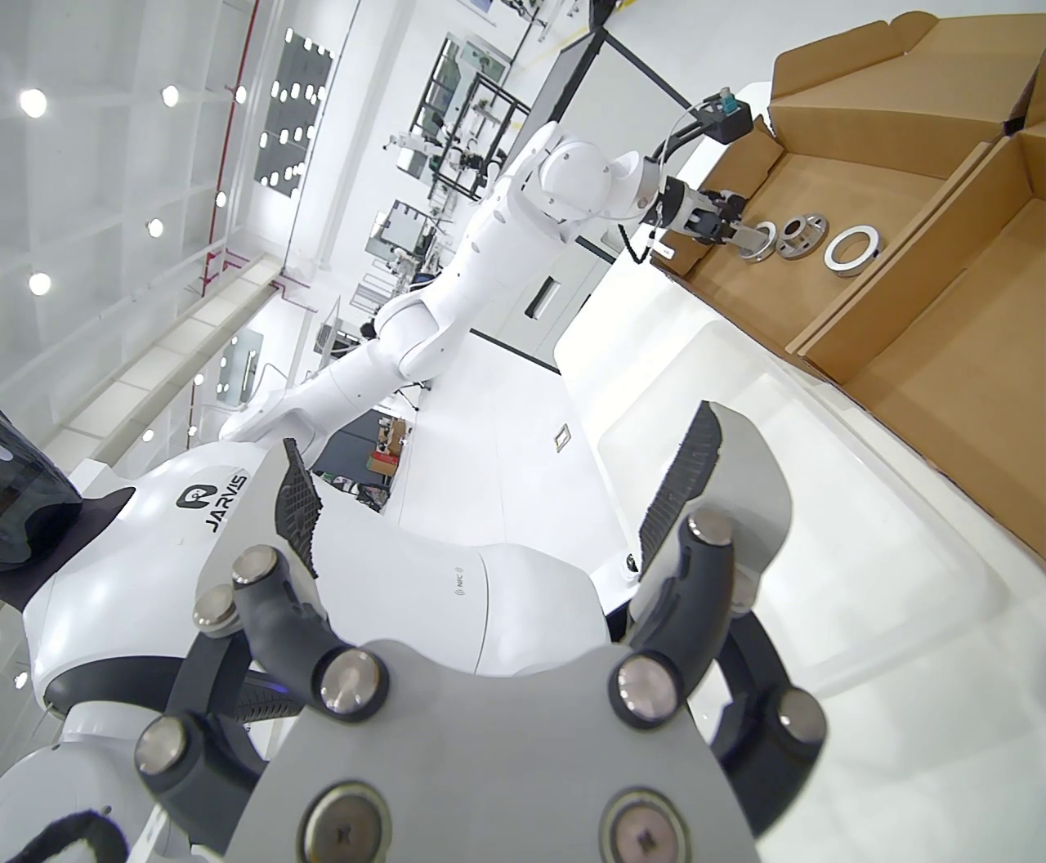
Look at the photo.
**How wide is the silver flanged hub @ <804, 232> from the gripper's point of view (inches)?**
I'd say 2.3 inches.

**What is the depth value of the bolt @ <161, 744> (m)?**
The bolt @ <161, 744> sits about 0.057 metres away.

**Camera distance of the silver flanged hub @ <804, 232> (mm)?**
414 millimetres or so.

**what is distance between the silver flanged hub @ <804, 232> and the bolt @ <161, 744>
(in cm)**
About 59.3 centimetres.

